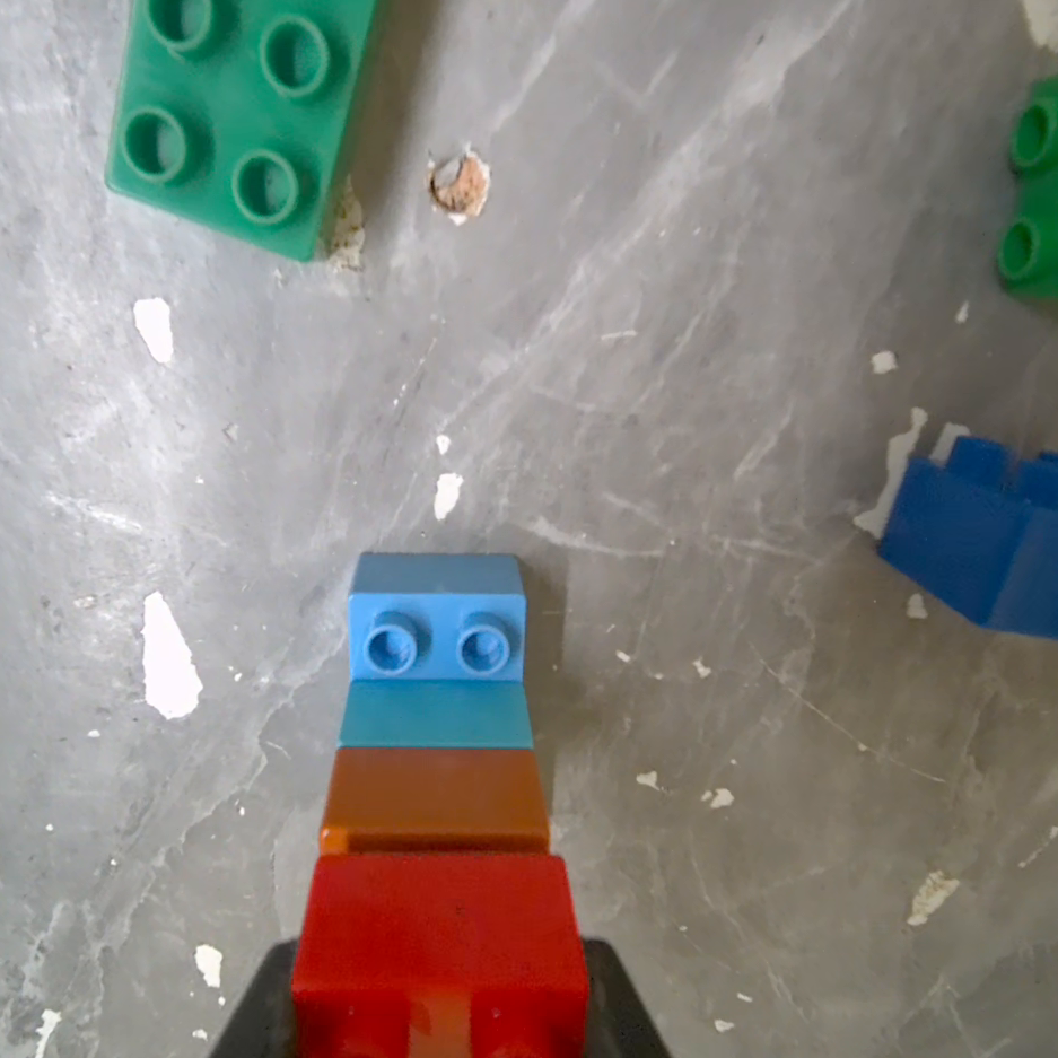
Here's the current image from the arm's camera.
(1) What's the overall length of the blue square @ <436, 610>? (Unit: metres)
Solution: 0.031 m
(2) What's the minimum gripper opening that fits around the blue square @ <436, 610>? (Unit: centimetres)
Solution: 2.2 cm
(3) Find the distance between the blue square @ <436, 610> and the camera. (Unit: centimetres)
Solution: 13.4 cm
